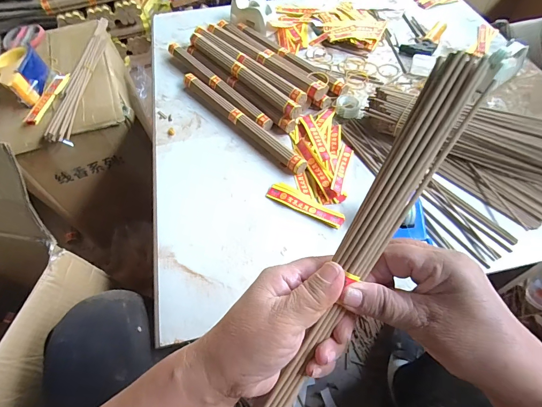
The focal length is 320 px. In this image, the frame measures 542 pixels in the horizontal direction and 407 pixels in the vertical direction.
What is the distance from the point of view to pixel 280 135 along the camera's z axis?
1.839 feet

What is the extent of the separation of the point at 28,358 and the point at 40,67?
1.984 feet

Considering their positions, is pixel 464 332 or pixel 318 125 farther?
pixel 318 125

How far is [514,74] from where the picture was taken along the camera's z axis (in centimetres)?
65.1

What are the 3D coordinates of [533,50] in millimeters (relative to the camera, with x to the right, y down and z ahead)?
(651, -380, 786)

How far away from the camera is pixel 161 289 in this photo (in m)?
0.416

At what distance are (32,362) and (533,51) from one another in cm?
118.7

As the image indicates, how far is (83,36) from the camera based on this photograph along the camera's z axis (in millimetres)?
825

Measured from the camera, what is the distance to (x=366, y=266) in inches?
8.28

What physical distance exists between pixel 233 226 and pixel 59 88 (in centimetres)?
52.7

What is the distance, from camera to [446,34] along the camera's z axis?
0.736 m

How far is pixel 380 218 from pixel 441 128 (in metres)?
0.067

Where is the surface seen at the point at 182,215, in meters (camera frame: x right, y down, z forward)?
(-0.132, 0.017, 0.469)

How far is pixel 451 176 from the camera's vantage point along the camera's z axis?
523 millimetres

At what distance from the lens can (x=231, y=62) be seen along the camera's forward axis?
61.7 centimetres

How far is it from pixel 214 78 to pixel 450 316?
0.575 meters

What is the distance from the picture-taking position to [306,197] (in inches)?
19.26

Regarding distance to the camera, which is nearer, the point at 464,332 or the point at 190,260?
the point at 464,332

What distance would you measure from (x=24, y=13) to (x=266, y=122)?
1.558m

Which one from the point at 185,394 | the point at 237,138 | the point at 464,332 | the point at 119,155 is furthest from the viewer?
the point at 119,155

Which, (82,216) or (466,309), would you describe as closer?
(466,309)

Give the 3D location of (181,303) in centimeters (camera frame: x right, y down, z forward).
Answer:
(-11.5, 12.8, 40.6)

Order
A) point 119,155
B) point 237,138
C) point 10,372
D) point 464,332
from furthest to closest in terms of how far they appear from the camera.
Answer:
point 119,155
point 237,138
point 10,372
point 464,332
